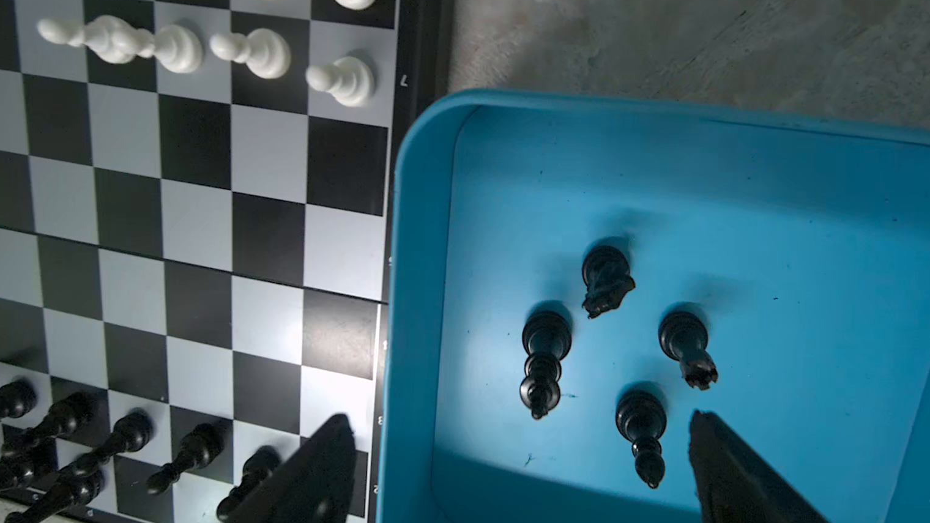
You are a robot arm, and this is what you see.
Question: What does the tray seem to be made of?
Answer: Smooth plastic

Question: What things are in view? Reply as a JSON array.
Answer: ["chessboard", "white chess pieces", "black chess pieces", "blue tray", "grey surface", "black gripper fingers"]

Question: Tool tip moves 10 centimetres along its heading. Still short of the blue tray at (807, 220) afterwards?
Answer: nope

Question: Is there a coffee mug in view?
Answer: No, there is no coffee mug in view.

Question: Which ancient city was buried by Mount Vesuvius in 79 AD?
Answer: Pompeii

